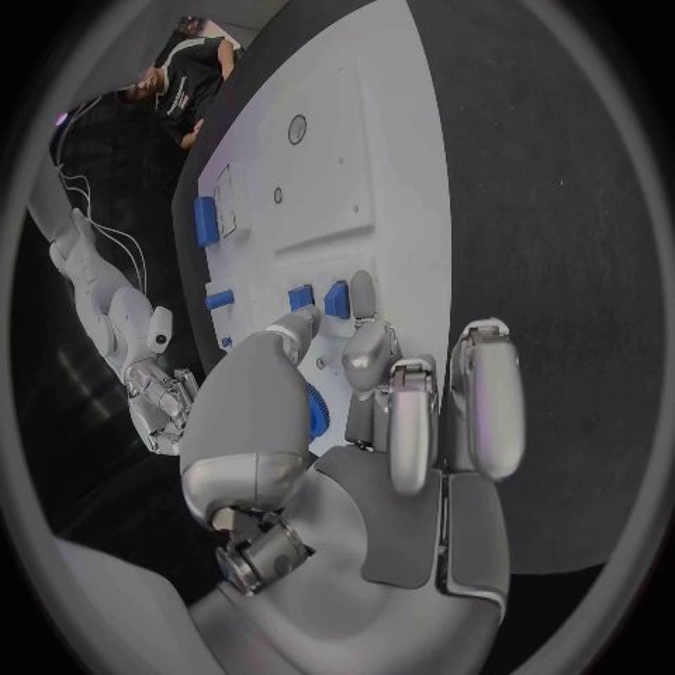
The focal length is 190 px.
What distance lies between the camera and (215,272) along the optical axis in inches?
10.89

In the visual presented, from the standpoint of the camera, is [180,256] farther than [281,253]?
Yes

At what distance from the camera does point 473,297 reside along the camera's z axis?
0.340 ft

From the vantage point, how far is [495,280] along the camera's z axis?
0.305 ft

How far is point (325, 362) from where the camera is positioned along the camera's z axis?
0.550 feet

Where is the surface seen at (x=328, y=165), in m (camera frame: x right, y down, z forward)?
(-0.008, -0.102, 0.120)

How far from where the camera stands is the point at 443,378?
0.409ft

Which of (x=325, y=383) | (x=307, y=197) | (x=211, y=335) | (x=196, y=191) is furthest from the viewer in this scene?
(x=211, y=335)

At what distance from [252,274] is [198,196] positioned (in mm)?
223

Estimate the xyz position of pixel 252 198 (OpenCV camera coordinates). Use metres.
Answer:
(-0.098, -0.125, 0.181)

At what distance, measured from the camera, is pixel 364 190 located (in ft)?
0.37

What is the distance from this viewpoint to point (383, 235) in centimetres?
12.1

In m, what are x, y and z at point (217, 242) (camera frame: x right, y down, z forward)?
(-0.190, -0.119, 0.248)

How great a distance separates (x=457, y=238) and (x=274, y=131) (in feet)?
0.58

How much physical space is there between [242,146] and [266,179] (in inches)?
2.99

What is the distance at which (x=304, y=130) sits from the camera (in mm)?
121

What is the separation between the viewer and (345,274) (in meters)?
0.14

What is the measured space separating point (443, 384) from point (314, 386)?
128mm

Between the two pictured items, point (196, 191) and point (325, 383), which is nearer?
point (325, 383)

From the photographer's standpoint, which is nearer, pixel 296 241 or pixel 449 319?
pixel 449 319

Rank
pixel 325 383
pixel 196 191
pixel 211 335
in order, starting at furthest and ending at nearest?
pixel 211 335 → pixel 196 191 → pixel 325 383

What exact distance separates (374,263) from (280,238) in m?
0.09

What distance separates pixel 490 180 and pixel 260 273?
0.22 meters
